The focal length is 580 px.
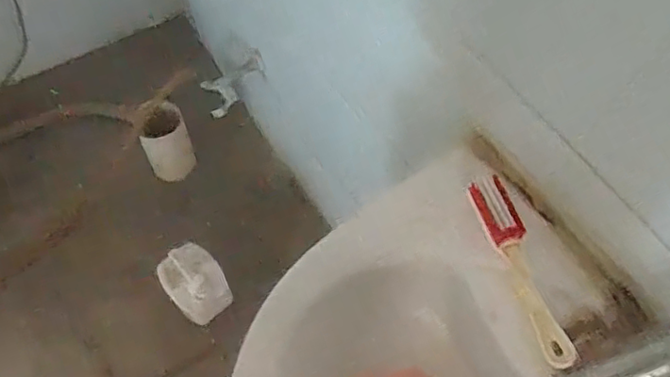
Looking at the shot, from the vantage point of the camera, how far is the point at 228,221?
1.49 metres

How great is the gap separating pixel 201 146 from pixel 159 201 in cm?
17.7

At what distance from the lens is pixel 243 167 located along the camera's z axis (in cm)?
146.4

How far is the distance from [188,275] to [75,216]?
0.40 meters

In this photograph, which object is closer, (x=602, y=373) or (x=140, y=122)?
(x=602, y=373)

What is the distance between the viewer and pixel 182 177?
1.41m

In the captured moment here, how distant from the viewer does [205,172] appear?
1.45 meters

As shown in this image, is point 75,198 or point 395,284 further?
point 75,198

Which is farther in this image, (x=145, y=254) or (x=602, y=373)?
(x=145, y=254)

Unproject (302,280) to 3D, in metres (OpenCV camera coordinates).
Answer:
(-0.034, 0.095, 0.599)

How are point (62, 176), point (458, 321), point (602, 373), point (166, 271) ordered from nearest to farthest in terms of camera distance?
point (602, 373)
point (458, 321)
point (166, 271)
point (62, 176)

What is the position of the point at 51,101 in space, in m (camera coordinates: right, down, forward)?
(-0.669, -0.206, 1.367)

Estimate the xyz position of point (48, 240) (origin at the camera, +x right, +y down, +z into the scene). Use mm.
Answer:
(-682, 125, 1381)

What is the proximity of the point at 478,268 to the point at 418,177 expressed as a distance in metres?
0.11

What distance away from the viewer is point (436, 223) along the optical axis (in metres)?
0.60

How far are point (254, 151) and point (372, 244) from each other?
901 mm

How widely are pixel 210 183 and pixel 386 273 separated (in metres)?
0.94

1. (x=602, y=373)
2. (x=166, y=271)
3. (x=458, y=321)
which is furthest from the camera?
(x=166, y=271)

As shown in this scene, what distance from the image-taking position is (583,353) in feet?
1.75

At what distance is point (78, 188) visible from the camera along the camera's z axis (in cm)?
139.6

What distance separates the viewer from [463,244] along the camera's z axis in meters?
0.59

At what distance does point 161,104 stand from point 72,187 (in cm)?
31.1

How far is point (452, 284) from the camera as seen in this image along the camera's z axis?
0.58m
